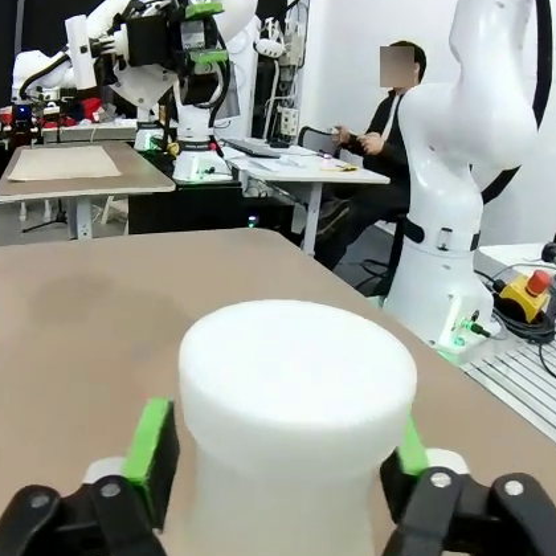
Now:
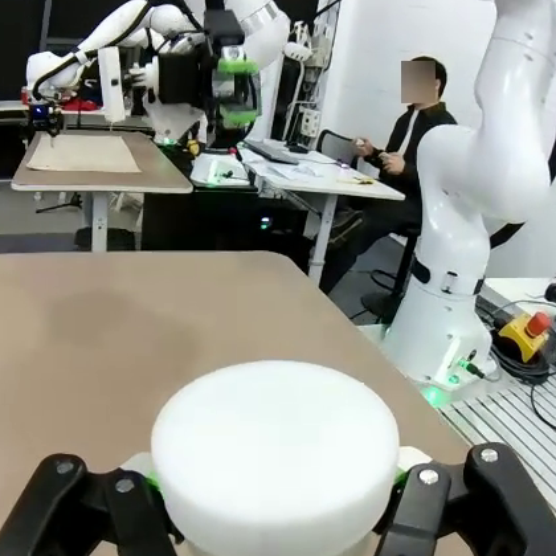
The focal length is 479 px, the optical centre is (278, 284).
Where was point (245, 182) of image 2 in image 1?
[228, 176]
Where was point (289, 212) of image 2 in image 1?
[275, 209]
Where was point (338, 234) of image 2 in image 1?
[326, 225]
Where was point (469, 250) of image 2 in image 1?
[461, 206]
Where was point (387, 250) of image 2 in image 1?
[376, 240]
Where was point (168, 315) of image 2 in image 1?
[156, 291]
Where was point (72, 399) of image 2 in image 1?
[57, 376]
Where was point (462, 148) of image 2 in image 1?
[444, 103]
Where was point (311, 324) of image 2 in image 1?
[306, 290]
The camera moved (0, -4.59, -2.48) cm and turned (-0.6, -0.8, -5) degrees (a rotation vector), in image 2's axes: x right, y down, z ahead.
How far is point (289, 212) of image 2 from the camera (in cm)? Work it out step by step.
Match in image 1: (275, 209)
Lens distortion: small
With the camera's turn undone = (275, 209) rotated by (0.6, 0.8, 5) degrees = (288, 204)
Disparity in y = 204 - 212 = -8 px, too small to triangulate
Depth ≈ 275.7 cm
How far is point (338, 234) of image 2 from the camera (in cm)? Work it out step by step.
Match in image 1: (326, 225)
Lens distortion: small
With the camera's turn undone = (326, 225) rotated by (0.6, 0.8, 5) degrees = (338, 225)
Disparity in y = 225 - 234 = -9 px, too small to triangulate
Depth ≈ 223.3 cm
